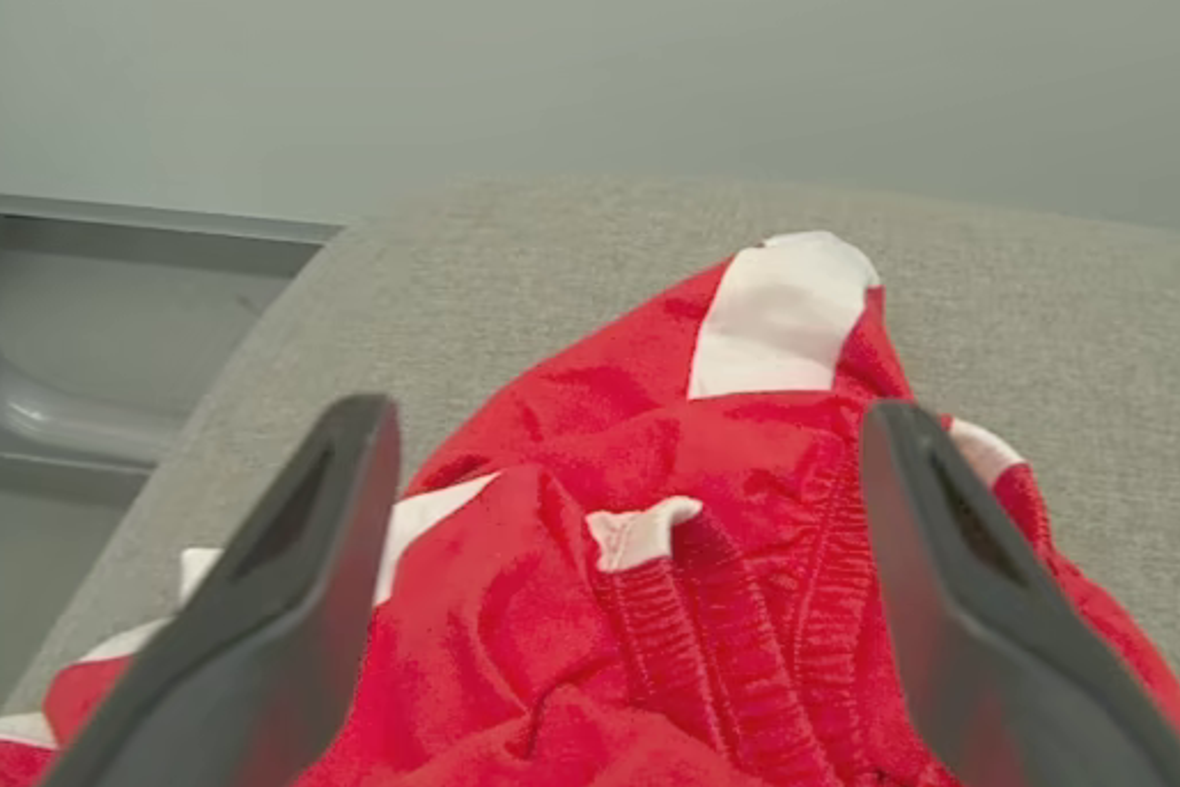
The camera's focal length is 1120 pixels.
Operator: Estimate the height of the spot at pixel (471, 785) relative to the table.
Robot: roughly 31 mm
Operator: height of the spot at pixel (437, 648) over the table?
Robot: roughly 25 mm
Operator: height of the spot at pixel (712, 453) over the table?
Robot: roughly 23 mm
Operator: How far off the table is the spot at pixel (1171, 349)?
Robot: roughly 0 mm
